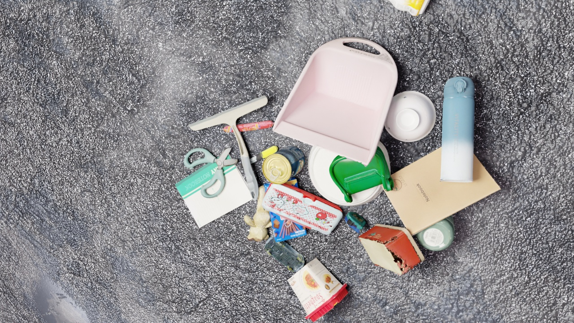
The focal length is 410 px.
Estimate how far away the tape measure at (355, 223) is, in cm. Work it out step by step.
Edges: (346, 214), (363, 227)
True size ≈ 5.4 cm
Size in the image = √((363 - 346)² + (227 - 214)²) = 21 px
Distance from the camera = focal length × true size / size in the image = 410 × 5.4 / 21 = 105.4 cm
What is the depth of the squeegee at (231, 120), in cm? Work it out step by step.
Edges: (254, 98), (254, 200)
True size ≈ 26.5 cm
Size in the image = 200 - 98 = 102 px
Distance from the camera = focal length × true size / size in the image = 410 × 26.5 / 102 = 106.5 cm
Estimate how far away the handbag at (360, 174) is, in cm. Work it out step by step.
Edges: (333, 180), (387, 164)
True size ≈ 13.0 cm
Size in the image = √((387 - 333)² + (180 - 164)²) = 56 px
Distance from the camera = focal length × true size / size in the image = 410 × 13.0 / 56 = 95.2 cm
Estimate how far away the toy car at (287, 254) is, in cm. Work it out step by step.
Edges: (267, 239), (301, 267)
True size ≈ 12.0 cm
Size in the image = √((301 - 267)² + (267 - 239)²) = 44 px
Distance from the camera = focal length × true size / size in the image = 410 × 12.0 / 44 = 111.8 cm
